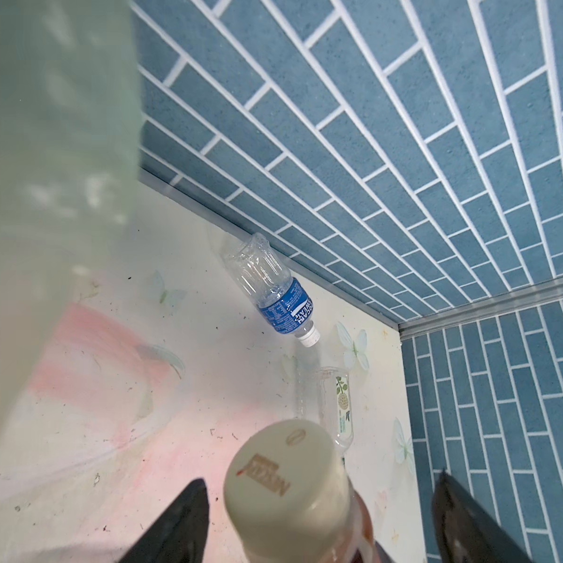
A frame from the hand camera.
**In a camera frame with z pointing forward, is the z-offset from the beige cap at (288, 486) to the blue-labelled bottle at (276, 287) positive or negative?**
Positive

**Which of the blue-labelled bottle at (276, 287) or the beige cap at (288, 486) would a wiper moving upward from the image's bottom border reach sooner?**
The beige cap

